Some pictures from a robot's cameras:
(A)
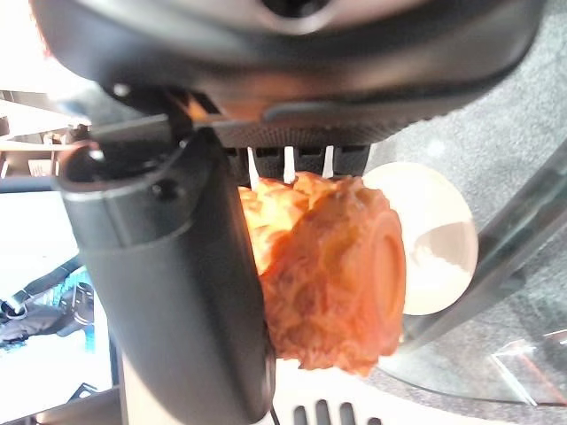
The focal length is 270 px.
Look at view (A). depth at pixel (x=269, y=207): 0.126 m.
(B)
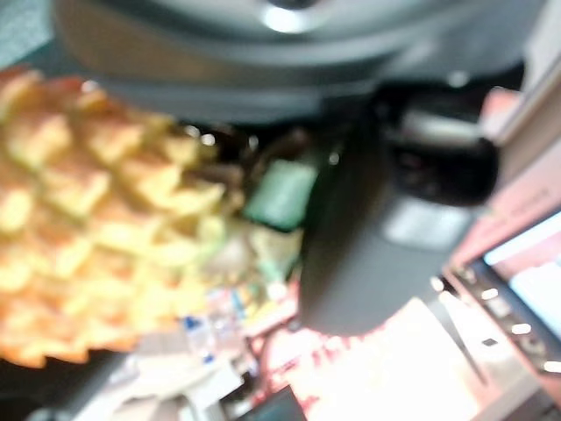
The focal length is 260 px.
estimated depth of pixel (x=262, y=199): 0.087 m.
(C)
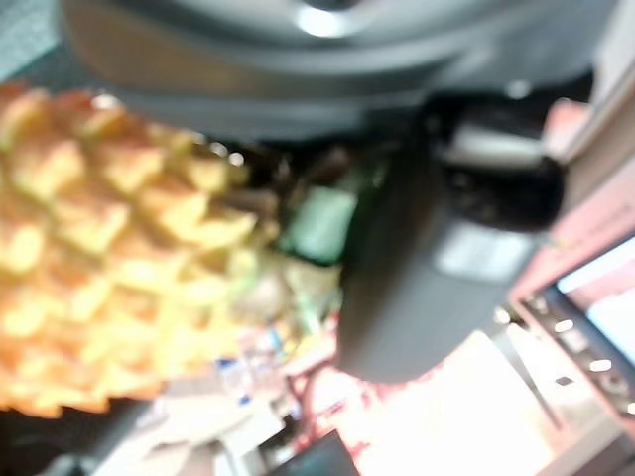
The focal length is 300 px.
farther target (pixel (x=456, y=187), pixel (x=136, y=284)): Pixel (x=136, y=284).
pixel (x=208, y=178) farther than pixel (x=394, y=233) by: 0.025 m.
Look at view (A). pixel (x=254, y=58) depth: 0.047 m.
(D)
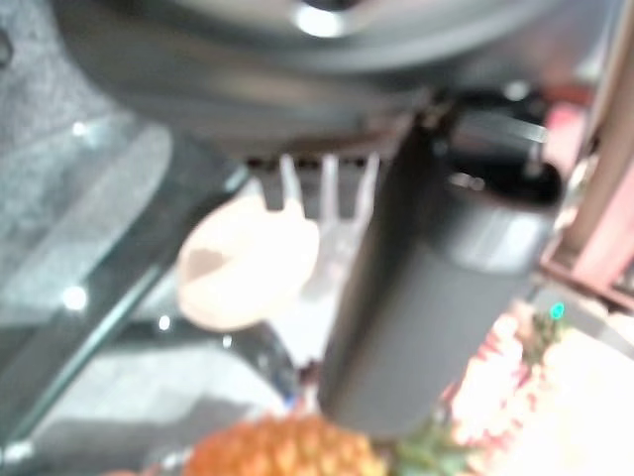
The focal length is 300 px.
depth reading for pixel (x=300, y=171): 0.116 m.
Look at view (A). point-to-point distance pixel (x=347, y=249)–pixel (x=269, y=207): 0.042 m.
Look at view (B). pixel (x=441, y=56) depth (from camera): 0.048 m.
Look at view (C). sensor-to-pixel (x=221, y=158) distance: 0.089 m.
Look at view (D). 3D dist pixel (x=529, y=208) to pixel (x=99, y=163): 0.306 m.
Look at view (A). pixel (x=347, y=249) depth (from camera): 0.105 m.
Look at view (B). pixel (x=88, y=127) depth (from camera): 0.081 m.
